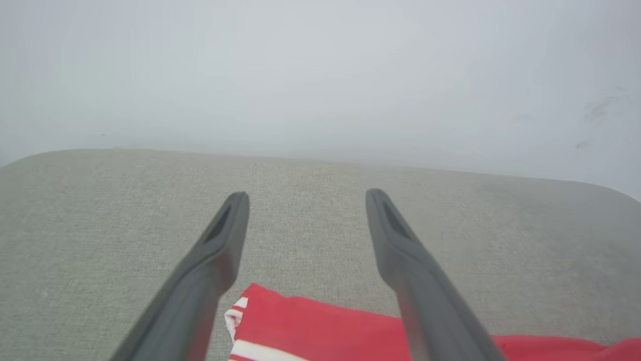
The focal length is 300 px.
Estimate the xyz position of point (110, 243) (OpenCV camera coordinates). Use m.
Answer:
(-0.205, 0.061, 0.286)

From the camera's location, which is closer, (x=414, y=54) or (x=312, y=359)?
(x=312, y=359)

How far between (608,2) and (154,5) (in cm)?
85.9

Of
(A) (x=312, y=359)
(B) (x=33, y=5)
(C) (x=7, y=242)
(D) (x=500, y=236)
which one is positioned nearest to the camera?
(A) (x=312, y=359)

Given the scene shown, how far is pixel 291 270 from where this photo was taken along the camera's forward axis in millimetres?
284

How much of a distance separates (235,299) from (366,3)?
20.30 inches

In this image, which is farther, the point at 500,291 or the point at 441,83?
the point at 441,83

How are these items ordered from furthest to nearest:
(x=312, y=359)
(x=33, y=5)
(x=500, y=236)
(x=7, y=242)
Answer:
(x=33, y=5), (x=500, y=236), (x=7, y=242), (x=312, y=359)

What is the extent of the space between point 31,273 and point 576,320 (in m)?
0.503

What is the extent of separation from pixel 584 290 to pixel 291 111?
53.2 centimetres

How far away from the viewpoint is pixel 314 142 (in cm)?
66.1

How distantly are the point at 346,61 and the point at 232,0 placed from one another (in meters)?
0.227

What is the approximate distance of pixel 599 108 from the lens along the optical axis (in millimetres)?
678

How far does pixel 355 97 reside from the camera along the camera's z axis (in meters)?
0.610

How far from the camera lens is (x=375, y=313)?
0.253 meters

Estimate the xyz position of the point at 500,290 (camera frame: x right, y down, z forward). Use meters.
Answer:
(0.181, 0.110, 0.296)

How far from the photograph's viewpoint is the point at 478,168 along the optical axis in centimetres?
74.1

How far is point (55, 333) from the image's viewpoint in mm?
211

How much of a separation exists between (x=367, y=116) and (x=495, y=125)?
1.009ft

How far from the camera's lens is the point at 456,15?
1.773 feet

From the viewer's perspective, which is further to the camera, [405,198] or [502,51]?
[502,51]

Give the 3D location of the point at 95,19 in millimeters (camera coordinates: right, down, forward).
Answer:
(-390, -280, 497)

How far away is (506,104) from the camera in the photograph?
0.651 metres
